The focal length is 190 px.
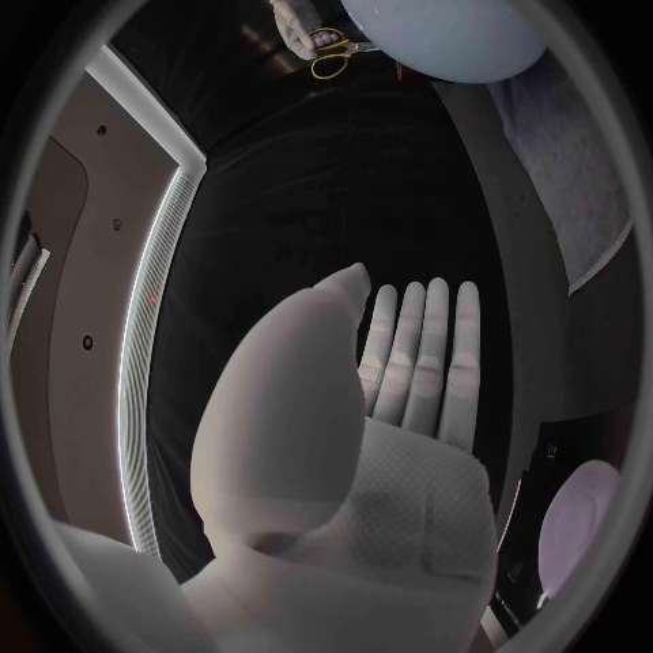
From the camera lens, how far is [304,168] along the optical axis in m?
0.728

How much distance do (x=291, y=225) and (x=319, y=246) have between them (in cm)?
15.8

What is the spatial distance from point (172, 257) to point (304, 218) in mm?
997

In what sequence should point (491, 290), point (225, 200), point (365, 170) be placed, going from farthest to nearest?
1. point (225, 200)
2. point (365, 170)
3. point (491, 290)

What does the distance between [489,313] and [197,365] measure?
1.110m

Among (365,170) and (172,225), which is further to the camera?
(172,225)

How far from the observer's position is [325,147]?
0.718m

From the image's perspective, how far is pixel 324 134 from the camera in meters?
0.744

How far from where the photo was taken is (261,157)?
859mm

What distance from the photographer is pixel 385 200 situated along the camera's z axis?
1.898 ft

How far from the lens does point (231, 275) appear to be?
730 mm

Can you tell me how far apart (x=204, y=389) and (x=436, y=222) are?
102.2 cm

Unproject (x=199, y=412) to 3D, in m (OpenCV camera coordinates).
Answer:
(-0.566, 0.300, 0.659)

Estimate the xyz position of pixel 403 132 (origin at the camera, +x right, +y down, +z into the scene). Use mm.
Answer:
(333, -697, 616)

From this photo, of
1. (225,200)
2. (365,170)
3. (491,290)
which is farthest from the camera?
(225,200)

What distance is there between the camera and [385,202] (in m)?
0.578

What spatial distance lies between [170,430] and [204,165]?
152.0 cm

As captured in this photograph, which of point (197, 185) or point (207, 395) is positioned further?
point (197, 185)

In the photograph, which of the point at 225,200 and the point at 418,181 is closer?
the point at 418,181

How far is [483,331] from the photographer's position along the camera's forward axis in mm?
425

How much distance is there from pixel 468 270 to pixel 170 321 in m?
1.400

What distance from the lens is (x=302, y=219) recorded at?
2.181 feet

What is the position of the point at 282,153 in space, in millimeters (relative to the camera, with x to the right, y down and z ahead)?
(-249, -744, 807)
